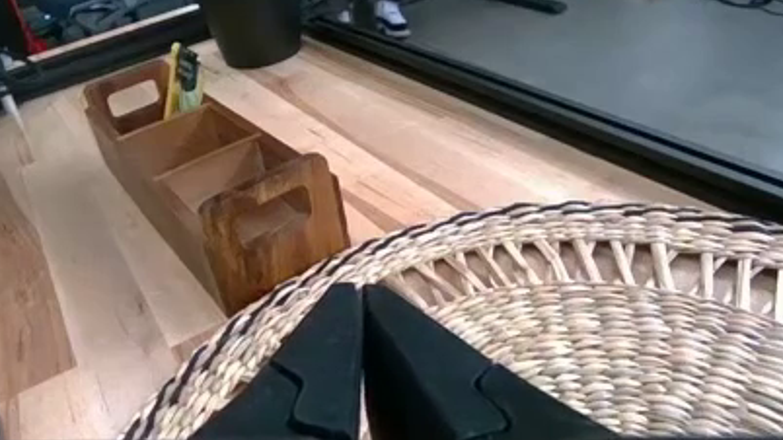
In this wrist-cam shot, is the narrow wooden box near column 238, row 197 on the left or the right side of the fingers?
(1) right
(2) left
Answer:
2
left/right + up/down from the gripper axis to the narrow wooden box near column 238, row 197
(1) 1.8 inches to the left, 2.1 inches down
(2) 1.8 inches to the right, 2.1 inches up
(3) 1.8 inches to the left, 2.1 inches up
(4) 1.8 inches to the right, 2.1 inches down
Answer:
1
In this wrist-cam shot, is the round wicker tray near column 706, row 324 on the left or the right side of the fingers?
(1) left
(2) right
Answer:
2
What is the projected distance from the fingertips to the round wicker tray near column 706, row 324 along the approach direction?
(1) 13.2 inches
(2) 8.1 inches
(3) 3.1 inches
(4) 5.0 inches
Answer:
4
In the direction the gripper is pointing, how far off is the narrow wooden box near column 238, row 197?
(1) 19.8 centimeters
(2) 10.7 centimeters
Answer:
1
